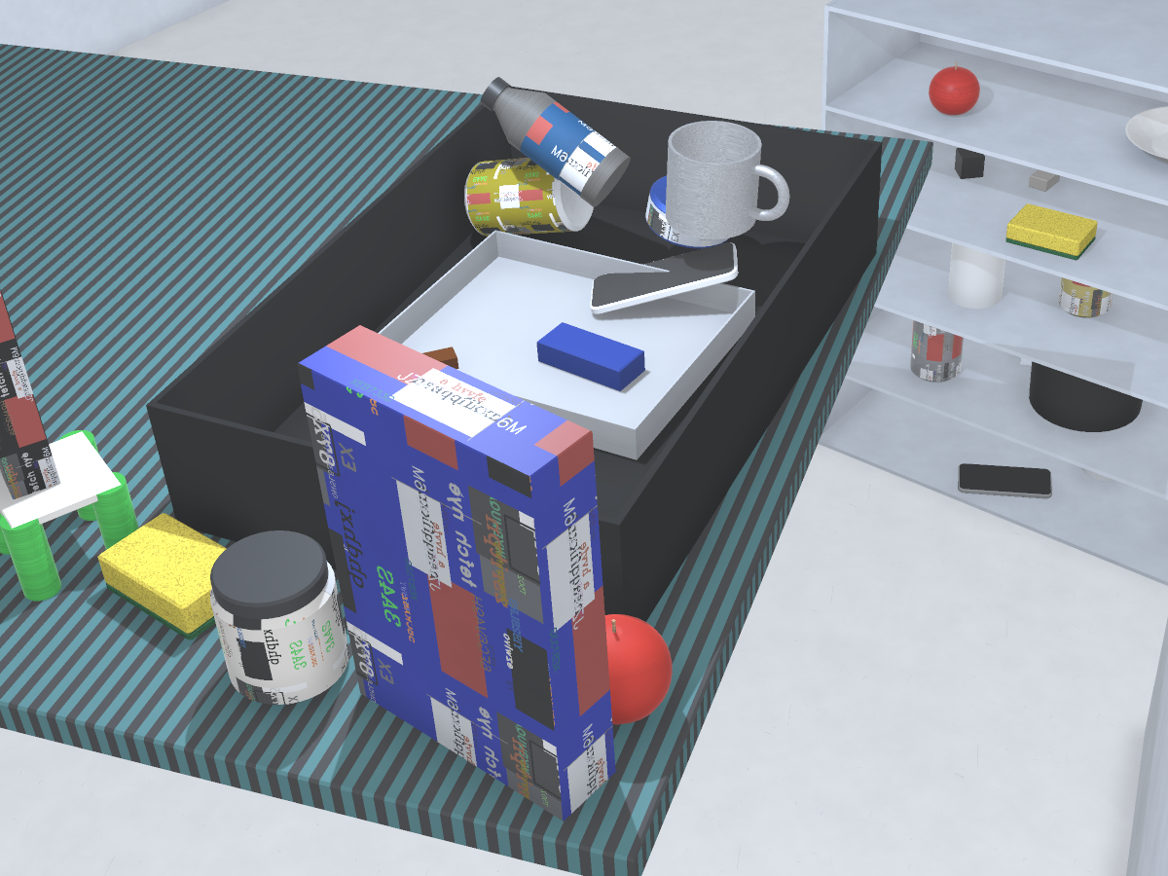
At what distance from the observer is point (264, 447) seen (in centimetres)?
126.6

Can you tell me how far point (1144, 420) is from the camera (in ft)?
8.235

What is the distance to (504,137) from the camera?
1.741 metres

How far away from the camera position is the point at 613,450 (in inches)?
55.35

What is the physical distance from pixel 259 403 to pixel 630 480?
1.064 ft

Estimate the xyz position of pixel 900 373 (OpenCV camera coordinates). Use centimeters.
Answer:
(49.7, -10.2, 264.5)

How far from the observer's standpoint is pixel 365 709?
119.1cm

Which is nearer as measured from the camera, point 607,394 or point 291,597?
point 291,597

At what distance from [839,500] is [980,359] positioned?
0.317 meters

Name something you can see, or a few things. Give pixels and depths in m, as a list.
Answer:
- phone (665, 283): 1.557 m
- sponge (164, 573): 1.269 m

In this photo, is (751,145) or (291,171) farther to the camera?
(291,171)

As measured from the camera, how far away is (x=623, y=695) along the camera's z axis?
3.684ft

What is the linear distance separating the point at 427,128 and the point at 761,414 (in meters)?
0.698

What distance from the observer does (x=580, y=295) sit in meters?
1.606

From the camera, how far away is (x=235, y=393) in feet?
4.577

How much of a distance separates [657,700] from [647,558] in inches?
4.74

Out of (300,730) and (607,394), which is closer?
(300,730)

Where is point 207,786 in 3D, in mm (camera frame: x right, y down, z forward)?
(-501, 464, 2243)
